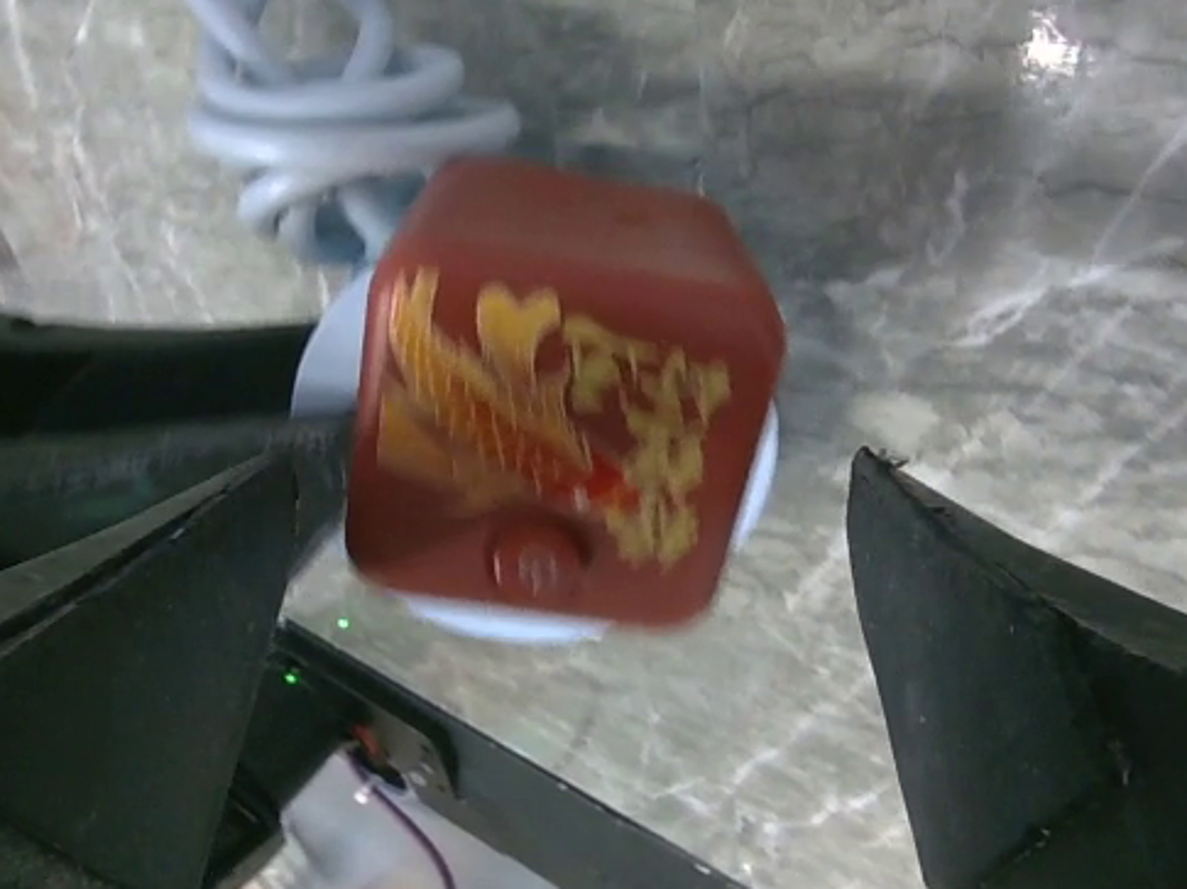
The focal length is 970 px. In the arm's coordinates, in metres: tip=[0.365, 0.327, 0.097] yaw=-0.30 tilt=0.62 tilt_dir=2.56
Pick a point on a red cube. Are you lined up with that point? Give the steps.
Red cube: at (569, 373)
Spot straight below the gripper: (566, 476)
Gap right in the picture: about 0.004 m
Gap up in the picture: about 0.027 m
Picture right, in the arm's axes = (cos(yaw), sin(yaw)) = (cos(-0.30), sin(-0.30)) = (0.955, -0.296)
Picture up, in the arm's axes = (-sin(yaw), cos(yaw)) = (0.296, 0.955)
Move = gap right * picture right + gap up * picture up = 0.004 * (0.955, -0.296) + 0.027 * (0.296, 0.955) = (0.012, 0.025) m
New position = tip + move = (0.365, 0.327) + (0.012, 0.025) = (0.377, 0.352) m
Length of the move = sqrt(0.012^2 + 0.025^2) = 0.028 m
Lined up (within 0.02 m)? 0.028 >= 0.02, so no
